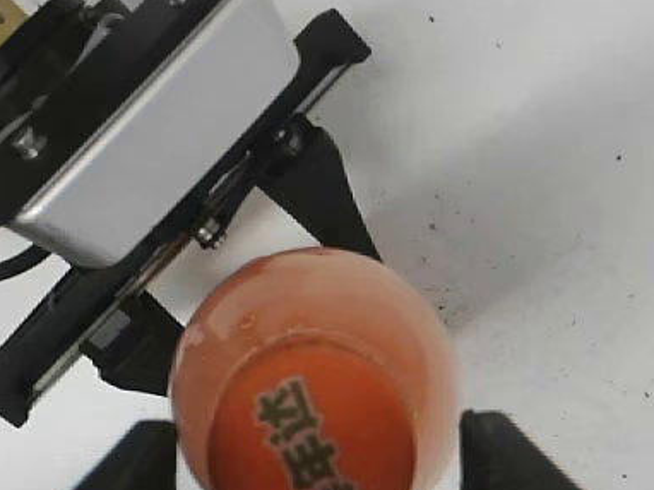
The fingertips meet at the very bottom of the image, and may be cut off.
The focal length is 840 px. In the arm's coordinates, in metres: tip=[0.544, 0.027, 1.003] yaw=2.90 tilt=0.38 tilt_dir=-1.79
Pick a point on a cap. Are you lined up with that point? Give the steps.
Cap: at (312, 456)
Going straight down, the gripper lands at: (320, 482)
Gap right in the picture: about -0.001 m
Gap up in the picture: about 0.005 m
Picture right, in the arm's axes = (cos(yaw), sin(yaw)) = (cos(2.90), sin(2.90)) = (-0.971, 0.239)
Picture up, in the arm's axes = (-sin(yaw), cos(yaw)) = (-0.239, -0.971)
Move = gap right * picture right + gap up * picture up = -0.001 * (-0.971, 0.239) + 0.005 * (-0.239, -0.971) = (0.000, -0.005) m
Target = tip + move = (0.544, 0.027) + (0.000, -0.005) = (0.544, 0.022) m
Length of the move = sqrt(0.000^2 + (-0.005)^2) = 0.005 m
Lined up (within 0.02 m)? 0.005 < 0.02, so yes
